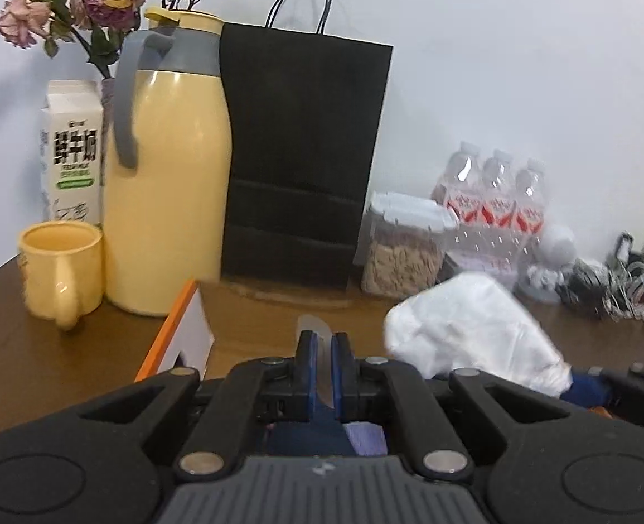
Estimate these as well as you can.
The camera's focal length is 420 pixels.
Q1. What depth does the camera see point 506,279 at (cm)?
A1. 56 cm.

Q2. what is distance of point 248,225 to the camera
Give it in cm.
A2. 54 cm.

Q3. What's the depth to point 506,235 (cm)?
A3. 62 cm.

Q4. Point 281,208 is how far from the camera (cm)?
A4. 53 cm.

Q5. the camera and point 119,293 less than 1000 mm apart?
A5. Yes.

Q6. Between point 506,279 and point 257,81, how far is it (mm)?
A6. 435 mm.

